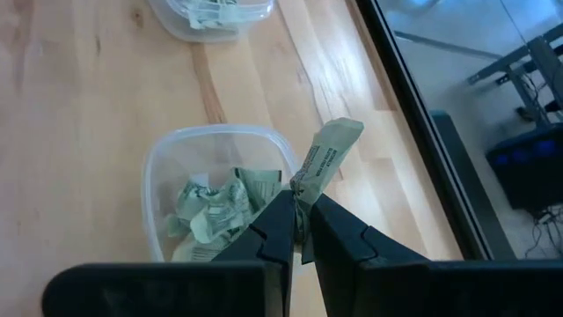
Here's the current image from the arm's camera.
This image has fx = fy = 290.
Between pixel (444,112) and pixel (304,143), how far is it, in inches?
Just about 88.8 inches.
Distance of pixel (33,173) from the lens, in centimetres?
Around 15.1 centimetres.
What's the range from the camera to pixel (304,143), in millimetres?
Its depth is about 249 millimetres.
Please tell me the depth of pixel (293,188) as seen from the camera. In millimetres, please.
I'd say 103 millimetres.
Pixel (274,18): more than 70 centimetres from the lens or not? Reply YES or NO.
NO
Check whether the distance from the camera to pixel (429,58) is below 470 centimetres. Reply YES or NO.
YES
